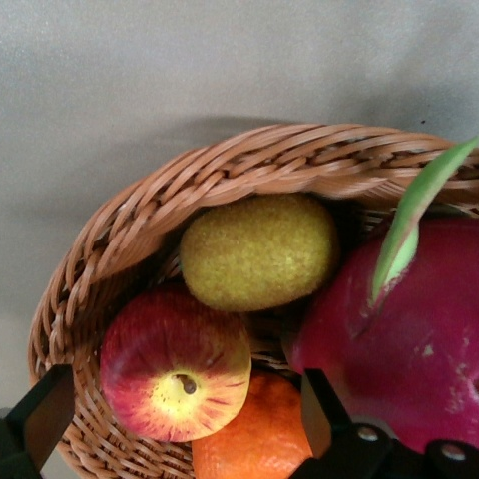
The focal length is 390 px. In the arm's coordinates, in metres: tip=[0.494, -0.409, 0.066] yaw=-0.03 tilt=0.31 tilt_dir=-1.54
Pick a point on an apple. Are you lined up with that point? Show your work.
Apple: at (175, 354)
Spot straight below the gripper: (188, 388)
Error right in the picture ≈ -0.006 m
Error up in the picture ≈ 0.017 m
Picture right, in the arm's axes = (cos(yaw), sin(yaw)) = (cos(-0.03), sin(-0.03)) = (1.000, -0.030)
Picture up, in the arm's axes = (-sin(yaw), cos(yaw)) = (0.030, 1.000)
Move = error right · picture right + error up · picture up = -0.006 · (1.000, -0.030) + 0.017 · (0.030, 1.000) = (-0.005, 0.017) m
Goal = tip + move = (0.494, -0.409) + (-0.005, 0.017) = (0.489, -0.392) m
Distance to move = √((-0.005)² + 0.017²) = 0.018 m
Lined up (within 0.02 m)? 0.018 < 0.02, so yes
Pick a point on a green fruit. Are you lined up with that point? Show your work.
Green fruit: at (256, 253)
Spot straight below the gripper: (188, 388)
Error right in the picture ≈ 0.027 m
Error up in the picture ≈ 0.062 m
Picture right, in the arm's axes = (cos(yaw), sin(yaw)) = (cos(-0.03), sin(-0.03)) = (1.000, -0.030)
Picture up, in the arm's axes = (-sin(yaw), cos(yaw)) = (0.030, 1.000)
Move = error right · picture right + error up · picture up = 0.027 · (1.000, -0.030) + 0.062 · (0.030, 1.000) = (0.029, 0.061) m
Goal = tip + move = (0.494, -0.409) + (0.029, 0.061) = (0.523, -0.348) m
Distance to move = √(0.029² + 0.061²) = 0.068 m
Lined up (within 0.02 m)? 0.068 ≥ 0.02, so no
